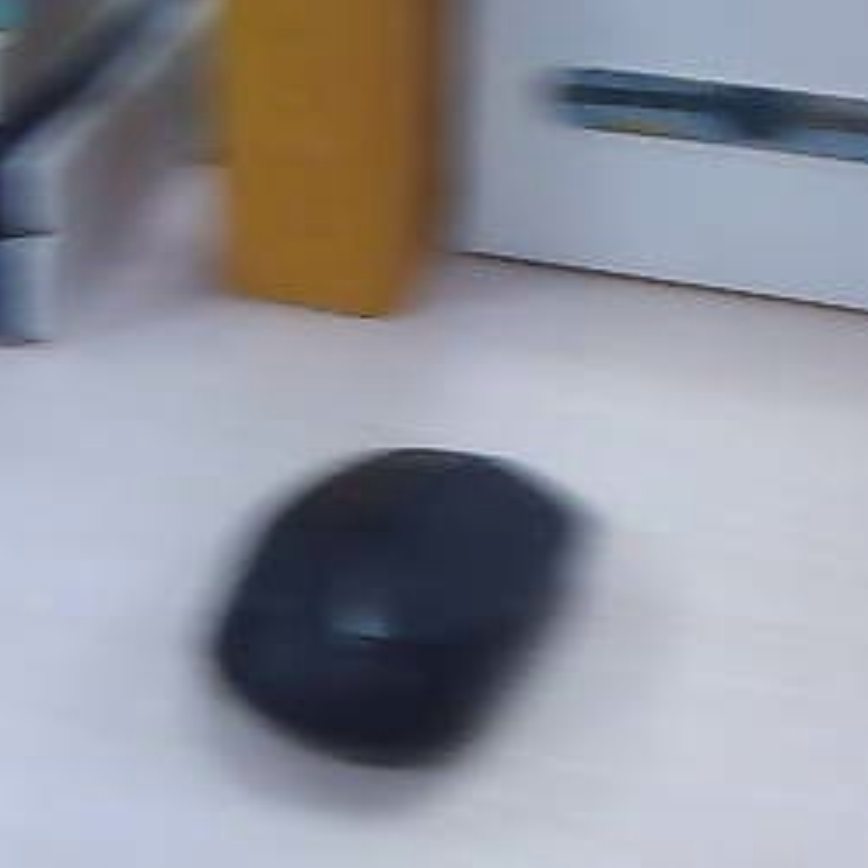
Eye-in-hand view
**Question:** how wide would u say the black mouse @ (397,589) is
**Answer:** 2.3 inches

**Question:** Please report the distance between the lens and the black mouse @ (397,589).
**Answer:** 12.2 inches

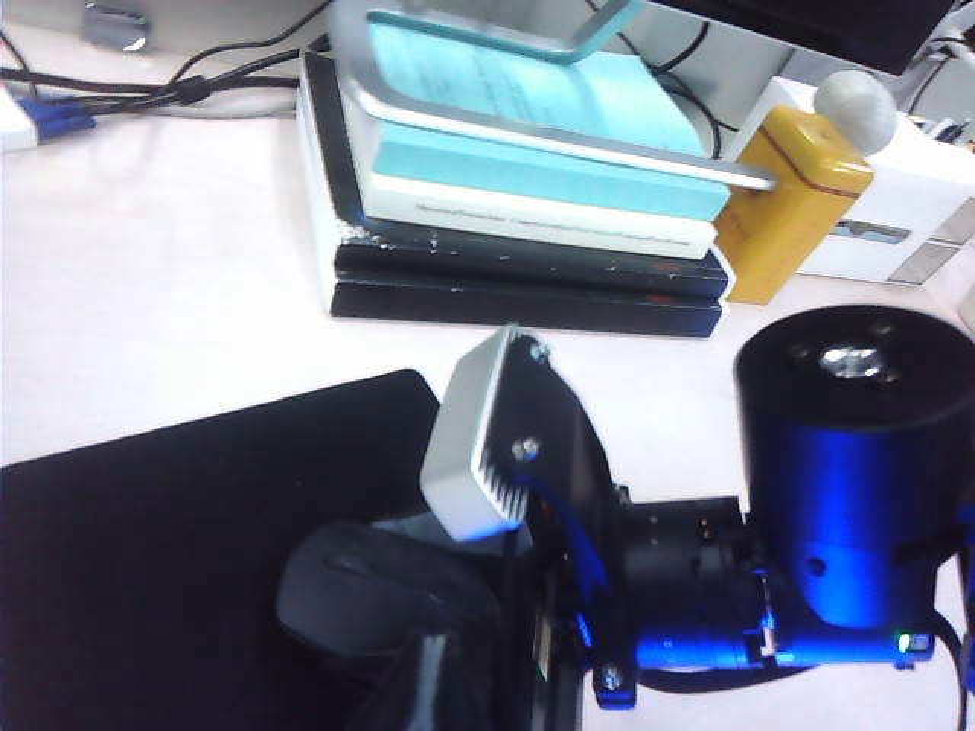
**Question:** Please report the distance between the lens and the black mouse @ (360,590).
**Answer:** 10.6 inches

